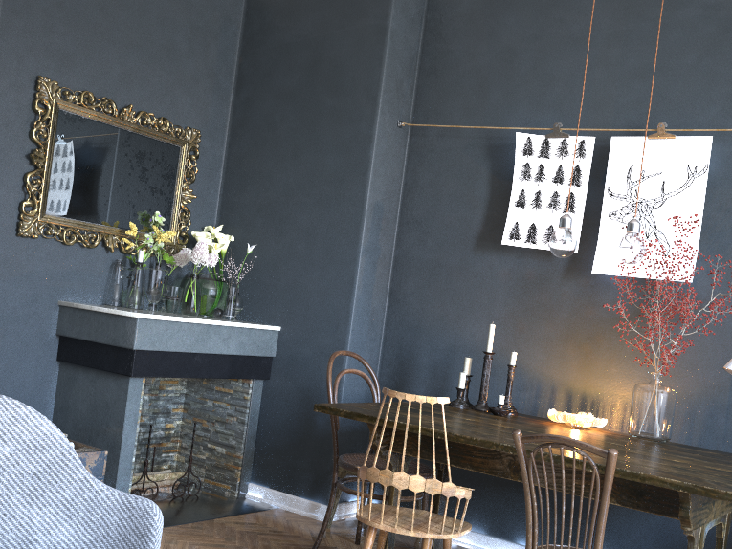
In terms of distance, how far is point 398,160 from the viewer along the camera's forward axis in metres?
4.69

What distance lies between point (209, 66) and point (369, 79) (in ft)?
3.40

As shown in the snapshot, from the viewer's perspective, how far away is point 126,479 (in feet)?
13.2

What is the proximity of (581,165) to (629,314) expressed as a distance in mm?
849

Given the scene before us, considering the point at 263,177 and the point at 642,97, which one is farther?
the point at 263,177

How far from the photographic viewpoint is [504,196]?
4355 millimetres

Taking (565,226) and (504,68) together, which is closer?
(565,226)

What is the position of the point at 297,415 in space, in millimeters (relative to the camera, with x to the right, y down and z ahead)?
(-375, 769, 4597)

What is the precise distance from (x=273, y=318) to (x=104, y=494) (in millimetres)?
2720

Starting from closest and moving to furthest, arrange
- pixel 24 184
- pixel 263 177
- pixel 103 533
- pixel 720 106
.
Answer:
1. pixel 103 533
2. pixel 720 106
3. pixel 24 184
4. pixel 263 177

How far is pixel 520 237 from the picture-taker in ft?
13.7

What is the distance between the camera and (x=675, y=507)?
273cm

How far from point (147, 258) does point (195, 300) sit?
0.39 meters

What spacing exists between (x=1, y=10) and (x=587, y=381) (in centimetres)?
320

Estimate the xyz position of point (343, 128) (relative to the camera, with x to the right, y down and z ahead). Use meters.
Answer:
(-0.12, -0.79, 4.63)

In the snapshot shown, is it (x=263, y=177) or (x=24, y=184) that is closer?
(x=24, y=184)

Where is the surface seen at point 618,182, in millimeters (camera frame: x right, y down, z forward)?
(1164, -424, 3914)

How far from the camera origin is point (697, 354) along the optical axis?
3.71 meters

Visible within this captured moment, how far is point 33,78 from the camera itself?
13.5ft

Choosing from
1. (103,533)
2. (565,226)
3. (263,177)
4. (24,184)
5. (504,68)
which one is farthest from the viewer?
(263,177)

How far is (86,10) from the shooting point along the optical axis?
170 inches

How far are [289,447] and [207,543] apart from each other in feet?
3.16

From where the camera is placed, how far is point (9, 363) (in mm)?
4099
